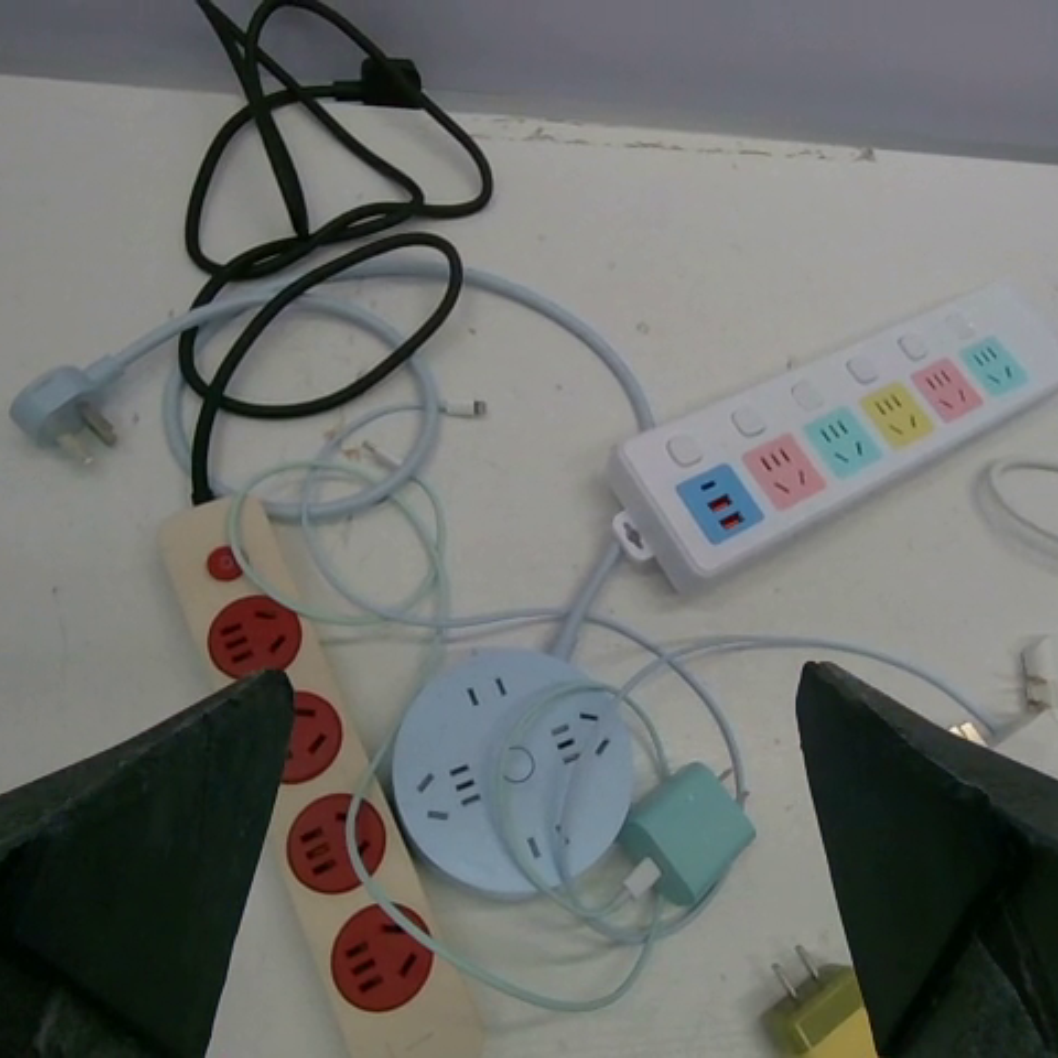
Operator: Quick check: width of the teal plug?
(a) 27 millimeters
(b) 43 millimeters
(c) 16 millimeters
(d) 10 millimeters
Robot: (b)
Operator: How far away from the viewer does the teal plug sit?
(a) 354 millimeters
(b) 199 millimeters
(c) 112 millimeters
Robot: (a)
